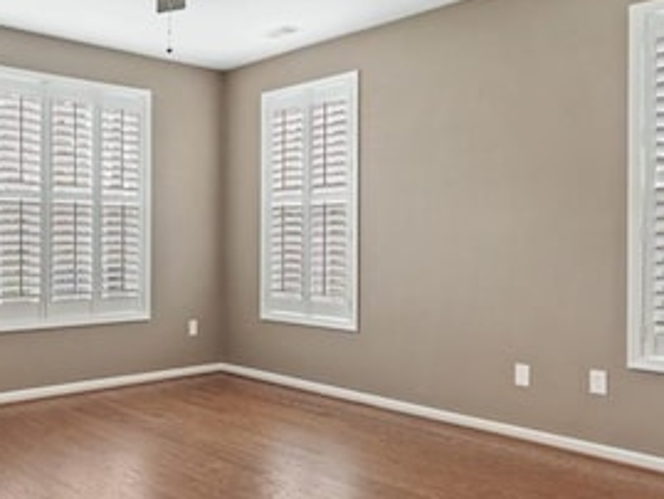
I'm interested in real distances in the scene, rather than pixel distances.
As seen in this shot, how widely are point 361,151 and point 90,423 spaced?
9.12 ft

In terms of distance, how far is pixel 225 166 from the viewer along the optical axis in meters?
6.53

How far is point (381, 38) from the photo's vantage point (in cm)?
545

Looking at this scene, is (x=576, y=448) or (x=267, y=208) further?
(x=267, y=208)

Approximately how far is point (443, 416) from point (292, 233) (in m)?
1.89

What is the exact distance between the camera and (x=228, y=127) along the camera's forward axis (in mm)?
6520

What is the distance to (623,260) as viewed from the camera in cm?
435

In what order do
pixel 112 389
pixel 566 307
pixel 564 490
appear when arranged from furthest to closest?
pixel 112 389, pixel 566 307, pixel 564 490

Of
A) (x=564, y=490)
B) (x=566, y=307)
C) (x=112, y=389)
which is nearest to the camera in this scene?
(x=564, y=490)

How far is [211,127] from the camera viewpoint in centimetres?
645

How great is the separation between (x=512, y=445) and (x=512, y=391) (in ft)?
1.12

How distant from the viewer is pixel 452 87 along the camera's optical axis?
507cm

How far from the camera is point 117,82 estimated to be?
5615mm

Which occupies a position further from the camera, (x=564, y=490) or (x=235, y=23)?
(x=235, y=23)

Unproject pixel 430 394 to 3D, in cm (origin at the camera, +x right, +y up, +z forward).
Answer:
(62, -98, 517)

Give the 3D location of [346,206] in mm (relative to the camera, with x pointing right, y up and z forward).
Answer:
(68, 333, 5659)

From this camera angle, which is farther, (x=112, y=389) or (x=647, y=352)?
(x=112, y=389)

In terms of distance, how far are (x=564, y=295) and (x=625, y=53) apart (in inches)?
54.2

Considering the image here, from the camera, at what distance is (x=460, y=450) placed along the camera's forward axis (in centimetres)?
445

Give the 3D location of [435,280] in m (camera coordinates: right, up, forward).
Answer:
(0.65, -0.21, 5.16)

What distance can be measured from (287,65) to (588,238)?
2806 mm

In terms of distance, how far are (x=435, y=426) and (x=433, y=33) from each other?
263 cm

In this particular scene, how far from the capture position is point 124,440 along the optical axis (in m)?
4.22
